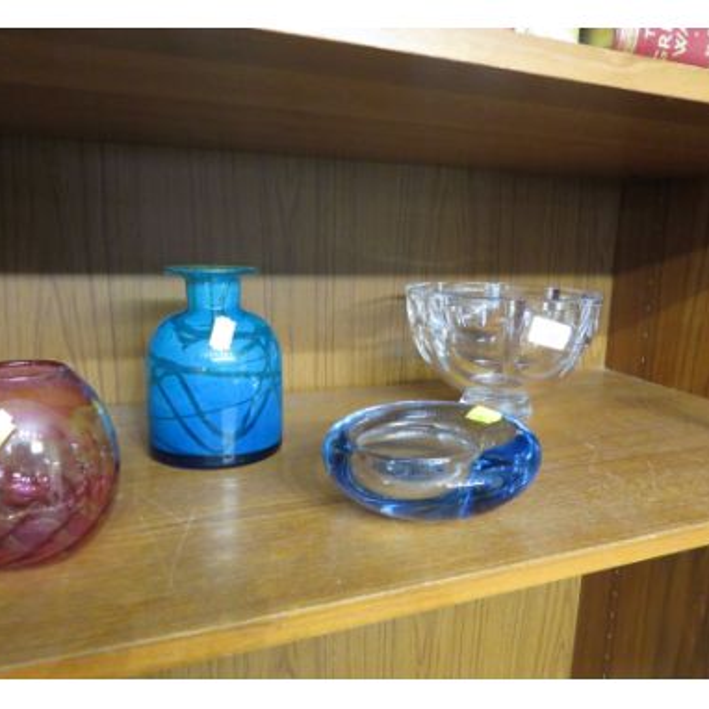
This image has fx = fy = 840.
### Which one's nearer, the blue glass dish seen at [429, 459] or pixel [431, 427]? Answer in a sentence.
When the blue glass dish seen at [429, 459] and pixel [431, 427] are compared by distance to the camera, the closer is the blue glass dish seen at [429, 459].

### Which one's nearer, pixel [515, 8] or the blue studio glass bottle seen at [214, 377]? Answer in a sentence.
When pixel [515, 8] and the blue studio glass bottle seen at [214, 377] are compared by distance to the camera, the closer is pixel [515, 8].

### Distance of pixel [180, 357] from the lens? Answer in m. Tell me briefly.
Looking through the camera, pixel [180, 357] is about 0.596 m away.

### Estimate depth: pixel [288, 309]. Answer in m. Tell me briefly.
The camera is separated from pixel [288, 309] by 0.791 m.

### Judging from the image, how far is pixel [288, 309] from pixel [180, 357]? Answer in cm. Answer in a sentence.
The segment joining pixel [288, 309] and pixel [180, 357] has a length of 20.7 cm.

